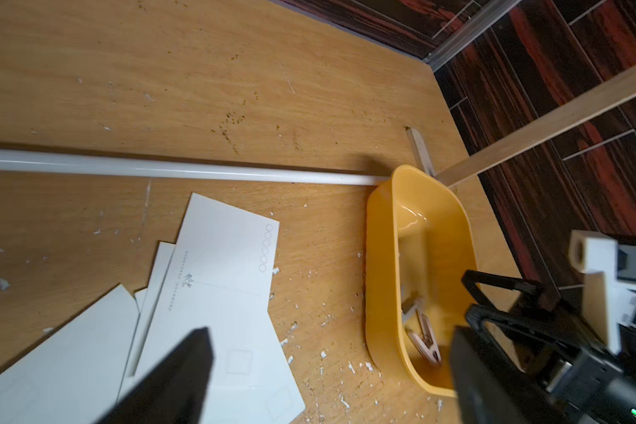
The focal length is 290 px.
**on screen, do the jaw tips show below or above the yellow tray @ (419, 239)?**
The jaw tips appear below the yellow tray @ (419, 239) in the frame.

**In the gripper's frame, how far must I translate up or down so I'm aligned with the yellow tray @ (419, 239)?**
The TCP, moving up or down in the gripper frame to center on the yellow tray @ (419, 239), needs to go 7.4 inches down.

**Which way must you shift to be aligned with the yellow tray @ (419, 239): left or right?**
Aligning the TCP with the yellow tray requires a shift to the right.

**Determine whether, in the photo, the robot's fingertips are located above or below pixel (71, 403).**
The robot's fingertips appear above pixel (71, 403) in the photo.

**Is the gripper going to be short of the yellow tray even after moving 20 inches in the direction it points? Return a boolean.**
false

